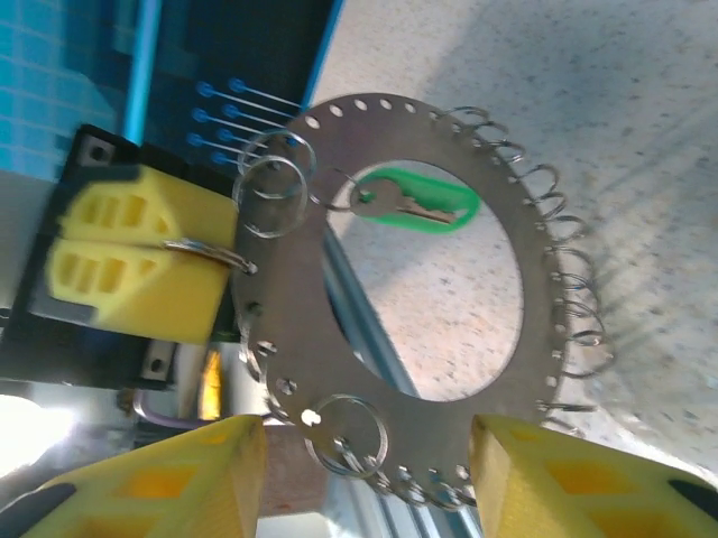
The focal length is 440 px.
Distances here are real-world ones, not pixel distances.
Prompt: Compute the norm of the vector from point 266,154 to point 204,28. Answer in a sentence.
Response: The vector from point 266,154 to point 204,28 has a length of 0.544 m.

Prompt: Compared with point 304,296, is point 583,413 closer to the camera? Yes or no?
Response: No.

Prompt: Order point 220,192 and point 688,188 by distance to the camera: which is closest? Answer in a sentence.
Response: Of point 220,192 and point 688,188, the shallower in depth is point 688,188.

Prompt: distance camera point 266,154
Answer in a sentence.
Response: Point 266,154 has a depth from the camera of 0.130 m.

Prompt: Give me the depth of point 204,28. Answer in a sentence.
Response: The distance between the lens and point 204,28 is 0.561 m.

